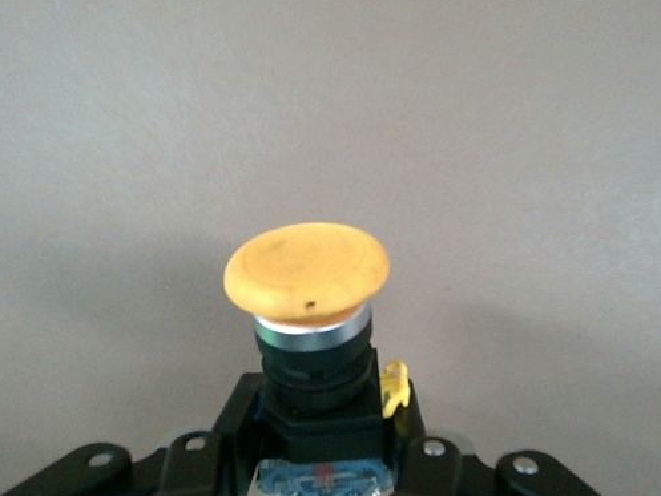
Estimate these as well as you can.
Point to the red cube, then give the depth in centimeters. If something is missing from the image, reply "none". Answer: none
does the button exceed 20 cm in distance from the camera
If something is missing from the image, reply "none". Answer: No.
